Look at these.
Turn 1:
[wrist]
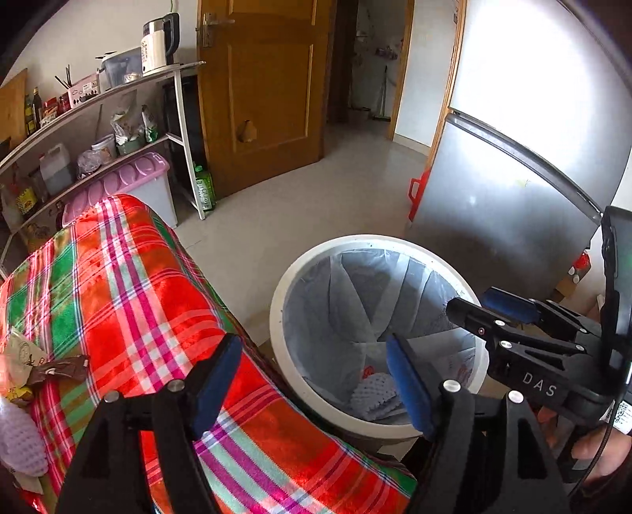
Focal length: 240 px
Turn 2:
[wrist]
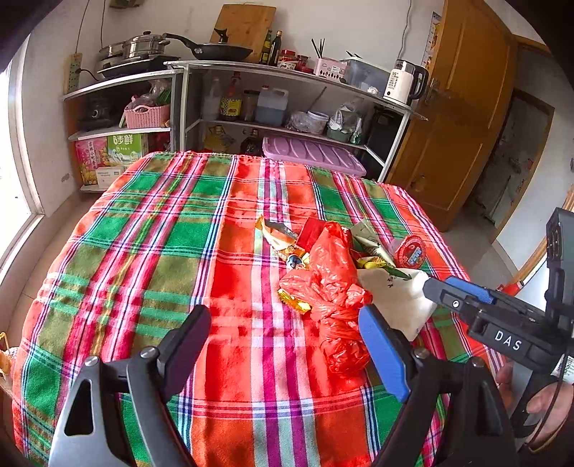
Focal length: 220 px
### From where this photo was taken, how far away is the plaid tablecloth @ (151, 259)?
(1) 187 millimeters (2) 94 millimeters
(1) 187 millimeters

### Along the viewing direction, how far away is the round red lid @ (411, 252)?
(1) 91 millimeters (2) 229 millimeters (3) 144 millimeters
(2) 229 millimeters

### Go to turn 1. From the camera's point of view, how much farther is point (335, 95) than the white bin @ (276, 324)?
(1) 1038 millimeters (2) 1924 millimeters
(2) 1924 millimeters

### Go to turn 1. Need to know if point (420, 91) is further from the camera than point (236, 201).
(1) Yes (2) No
(1) Yes

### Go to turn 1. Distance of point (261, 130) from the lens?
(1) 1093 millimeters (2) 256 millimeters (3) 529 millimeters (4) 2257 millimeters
(1) 1093 millimeters

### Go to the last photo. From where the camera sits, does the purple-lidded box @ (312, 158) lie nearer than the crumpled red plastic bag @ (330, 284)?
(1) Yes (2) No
(2) No

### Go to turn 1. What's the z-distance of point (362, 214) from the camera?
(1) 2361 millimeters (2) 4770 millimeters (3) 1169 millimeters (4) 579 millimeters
(3) 1169 millimeters

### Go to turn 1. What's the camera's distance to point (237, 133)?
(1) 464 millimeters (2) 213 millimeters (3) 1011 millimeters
(3) 1011 millimeters

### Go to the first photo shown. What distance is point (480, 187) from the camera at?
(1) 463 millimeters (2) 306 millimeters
(1) 463 millimeters

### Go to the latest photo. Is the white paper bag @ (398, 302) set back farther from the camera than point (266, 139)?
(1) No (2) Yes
(1) No

